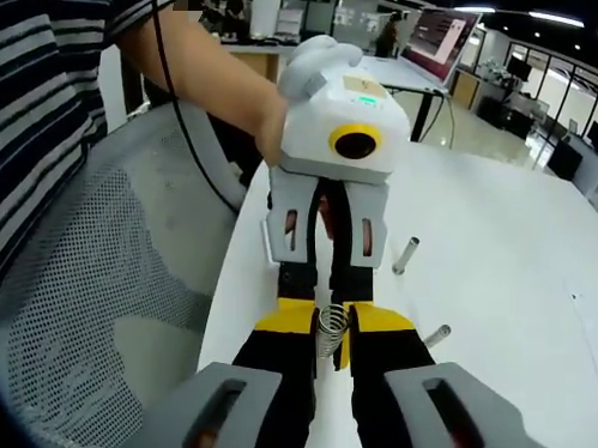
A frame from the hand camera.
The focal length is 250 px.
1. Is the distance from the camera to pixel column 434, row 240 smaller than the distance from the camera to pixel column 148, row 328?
No
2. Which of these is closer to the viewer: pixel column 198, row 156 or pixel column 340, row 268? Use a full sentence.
Weighing pixel column 198, row 156 against pixel column 340, row 268 for camera distance, the nearer is pixel column 340, row 268.
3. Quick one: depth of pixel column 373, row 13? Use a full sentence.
In camera coordinates, pixel column 373, row 13 has a depth of 389.9 centimetres.
